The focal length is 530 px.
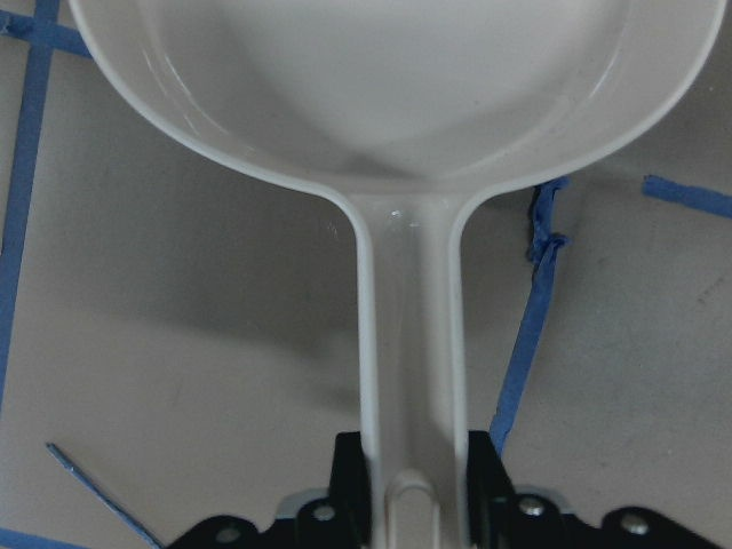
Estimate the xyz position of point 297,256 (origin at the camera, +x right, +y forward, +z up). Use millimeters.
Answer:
(-32, 238, 9)

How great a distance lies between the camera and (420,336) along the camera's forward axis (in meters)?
0.153

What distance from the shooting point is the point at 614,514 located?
10.8 centimetres

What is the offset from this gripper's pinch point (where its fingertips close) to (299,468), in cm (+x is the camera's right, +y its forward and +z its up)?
(-4.6, 9.3, -3.4)

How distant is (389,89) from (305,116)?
0.116ft

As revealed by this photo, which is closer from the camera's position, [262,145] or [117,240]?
[262,145]

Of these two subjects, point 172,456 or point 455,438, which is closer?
point 455,438

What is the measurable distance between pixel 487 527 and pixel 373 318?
0.197ft

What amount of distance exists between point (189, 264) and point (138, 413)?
0.247ft

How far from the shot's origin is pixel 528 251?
0.238 meters

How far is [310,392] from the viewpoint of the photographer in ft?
0.812

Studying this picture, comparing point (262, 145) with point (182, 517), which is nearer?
point (262, 145)

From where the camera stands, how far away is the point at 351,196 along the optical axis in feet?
0.509

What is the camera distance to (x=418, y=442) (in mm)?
147

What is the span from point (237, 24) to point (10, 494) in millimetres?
241

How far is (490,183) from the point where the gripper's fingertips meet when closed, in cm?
9.1

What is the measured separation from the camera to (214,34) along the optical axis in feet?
0.660

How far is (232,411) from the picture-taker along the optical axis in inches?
9.78

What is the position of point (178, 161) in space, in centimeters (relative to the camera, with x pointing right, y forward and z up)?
(-8.3, 23.2, 5.0)

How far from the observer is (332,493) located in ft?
0.393

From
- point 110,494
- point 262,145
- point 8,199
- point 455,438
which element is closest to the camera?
point 455,438

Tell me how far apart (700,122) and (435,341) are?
172 mm

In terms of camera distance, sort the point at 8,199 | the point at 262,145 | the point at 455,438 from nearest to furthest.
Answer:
the point at 455,438 → the point at 262,145 → the point at 8,199

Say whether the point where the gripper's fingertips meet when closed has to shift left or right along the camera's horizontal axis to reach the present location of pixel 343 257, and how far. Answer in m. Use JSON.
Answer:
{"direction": "left", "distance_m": 0.024}

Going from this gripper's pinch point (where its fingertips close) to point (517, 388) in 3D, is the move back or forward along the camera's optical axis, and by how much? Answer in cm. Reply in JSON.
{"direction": "forward", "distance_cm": 8.8}

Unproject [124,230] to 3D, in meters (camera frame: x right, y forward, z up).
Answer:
(-0.109, 0.236, 0.021)

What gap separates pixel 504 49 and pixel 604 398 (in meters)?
0.163
